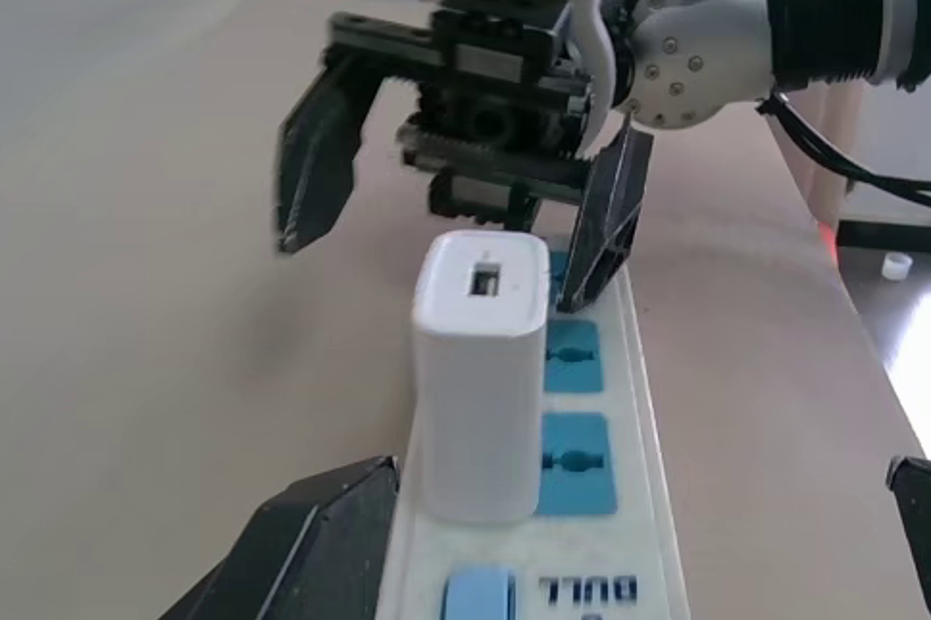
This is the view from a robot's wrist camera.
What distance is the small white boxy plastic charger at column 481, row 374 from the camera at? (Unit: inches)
5.2 inches.

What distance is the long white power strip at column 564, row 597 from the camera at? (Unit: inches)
5.6 inches.

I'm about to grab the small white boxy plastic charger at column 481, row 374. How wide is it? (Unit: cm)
2.3 centimetres.

